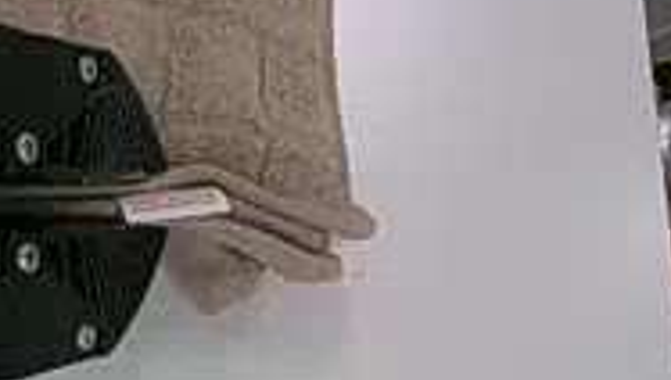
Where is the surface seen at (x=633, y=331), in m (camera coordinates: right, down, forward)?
(0.146, 0.069, 0.366)

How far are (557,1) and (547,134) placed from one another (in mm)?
81

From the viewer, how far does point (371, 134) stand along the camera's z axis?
280 millimetres

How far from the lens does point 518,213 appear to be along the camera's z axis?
0.33m

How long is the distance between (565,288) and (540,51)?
115 mm

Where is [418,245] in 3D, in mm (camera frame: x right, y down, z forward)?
(31, 20, 283)

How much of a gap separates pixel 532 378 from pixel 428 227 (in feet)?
0.26

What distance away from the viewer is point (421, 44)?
313 mm

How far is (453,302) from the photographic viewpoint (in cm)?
28.8

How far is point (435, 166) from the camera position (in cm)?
30.1

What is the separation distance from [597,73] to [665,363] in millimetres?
155

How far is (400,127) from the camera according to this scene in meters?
0.29

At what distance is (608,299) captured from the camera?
14.12 inches

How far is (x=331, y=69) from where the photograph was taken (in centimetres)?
27.3

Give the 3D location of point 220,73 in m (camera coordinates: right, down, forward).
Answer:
(-0.034, -0.035, 0.243)

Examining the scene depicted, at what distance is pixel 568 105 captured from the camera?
14.80 inches

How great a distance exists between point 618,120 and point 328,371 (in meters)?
0.24

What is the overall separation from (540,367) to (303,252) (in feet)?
0.43
